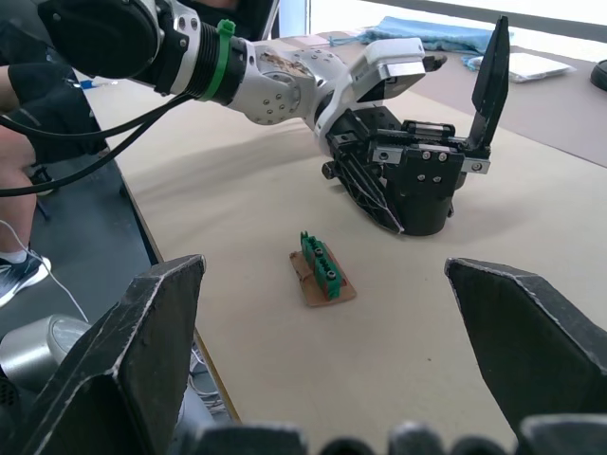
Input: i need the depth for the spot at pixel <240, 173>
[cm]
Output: Looks like 34.2 cm.
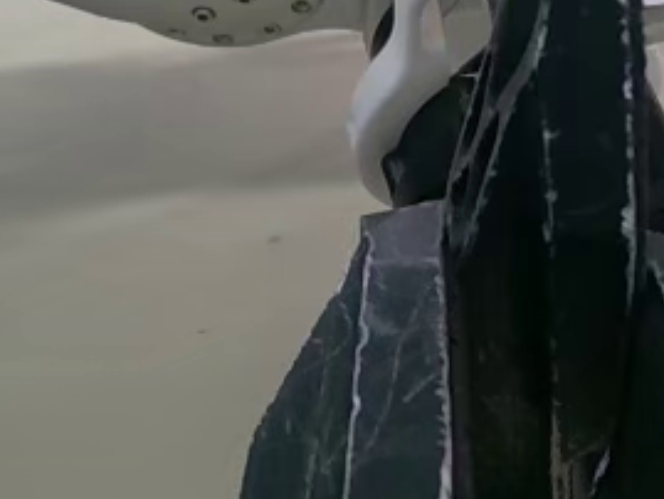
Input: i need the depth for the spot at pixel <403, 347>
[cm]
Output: Looks like 6.8 cm.
